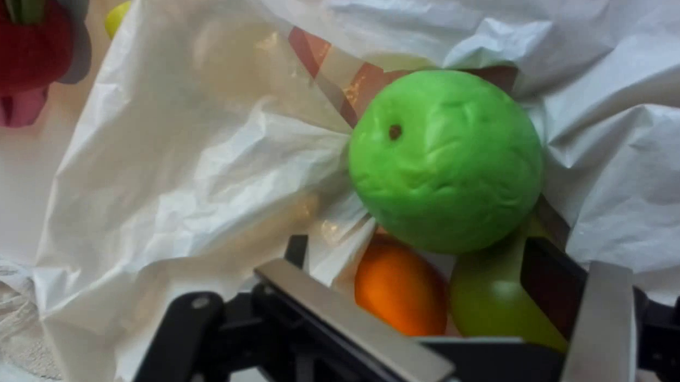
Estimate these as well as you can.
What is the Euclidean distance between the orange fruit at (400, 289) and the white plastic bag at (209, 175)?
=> around 0.109 metres
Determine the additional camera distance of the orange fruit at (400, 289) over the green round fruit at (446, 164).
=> around 0.061 metres
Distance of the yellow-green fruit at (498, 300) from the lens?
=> around 0.172 metres
